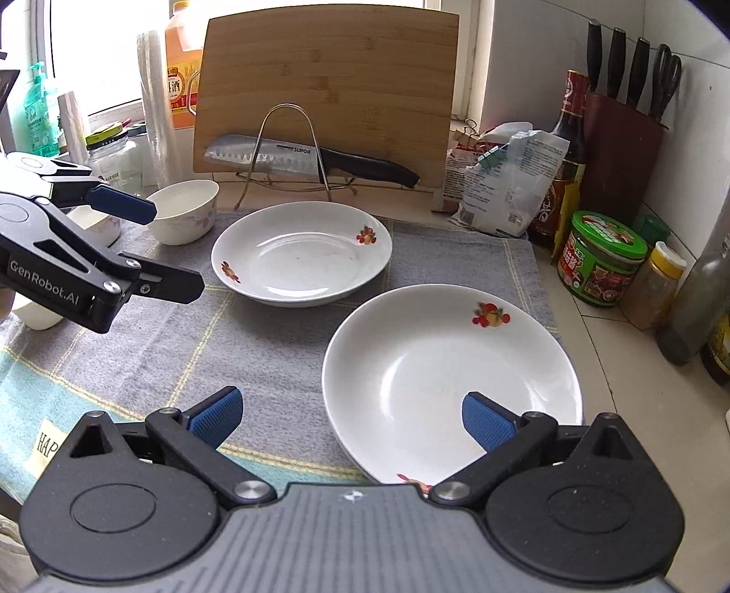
[request] From the viewpoint of this shot, is the spot at pixel (422, 337) under 20 cm away? (yes/no)
[reply] no
[request] Guess how far the dark red knife block located at (623, 151) is from the lens. Measure in centimetres. Roughly is fine.
[reply] 30 cm
[request] How far does the camera sit from the spot at pixel (476, 242), in centimetres? Roughly is fine.
[reply] 39 cm
[request] what is distance of the spot at pixel (464, 268) to the camera
Measure in centimetres. Roughly is fine.
[reply] 36 cm
[request] Who's closer to the camera, the spot at pixel (390, 186) or the spot at pixel (253, 387)?
[reply] the spot at pixel (253, 387)
[request] Identify the one closer to the camera: the spot at pixel (266, 264) or the spot at pixel (78, 367).
[reply] the spot at pixel (78, 367)
[request] If I drew a straight line from the dark red knife block located at (623, 151) to the spot at pixel (253, 387), how long would it be, in centimetres? Roughly is fine.
[reply] 50 cm
